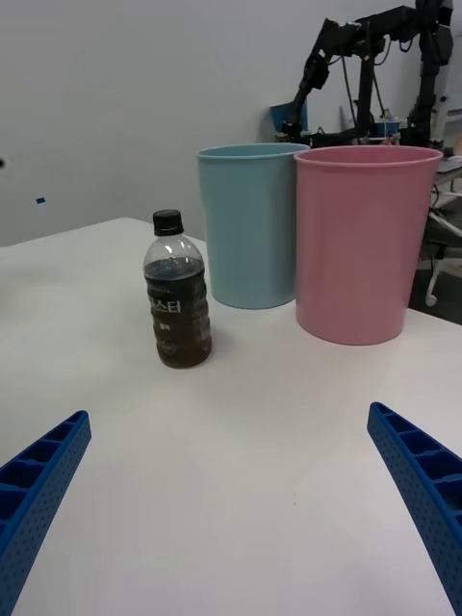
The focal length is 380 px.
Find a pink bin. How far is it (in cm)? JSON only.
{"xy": [360, 229], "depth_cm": 40.9}
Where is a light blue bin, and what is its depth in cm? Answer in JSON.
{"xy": [249, 206], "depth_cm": 50.2}
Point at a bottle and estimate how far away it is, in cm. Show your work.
Position in the image: (177, 290)
Edges: (167, 210), (183, 367)
Apparent size = √((183 - 167)² + (367 - 210)²) = 158 px
Actual size ≈ 18.4 cm
Distance from the camera = focal length × actual size / apparent size = 380 × 18.4 / 158 = 44.3 cm
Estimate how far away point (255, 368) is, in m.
0.456
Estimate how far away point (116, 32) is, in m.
1.385
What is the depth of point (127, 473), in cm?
33.4
